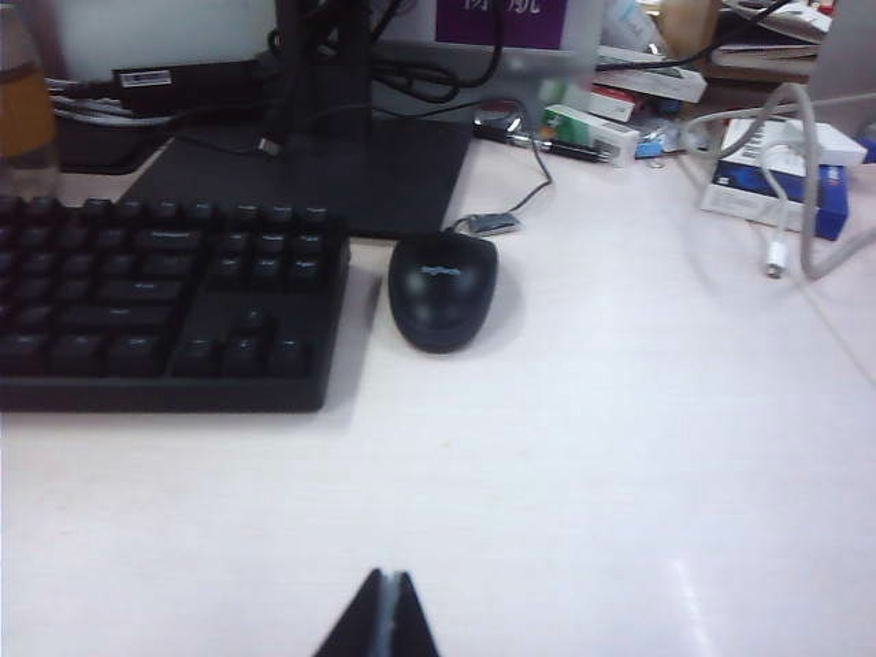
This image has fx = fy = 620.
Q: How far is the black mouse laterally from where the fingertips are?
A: right: 0.4 centimetres
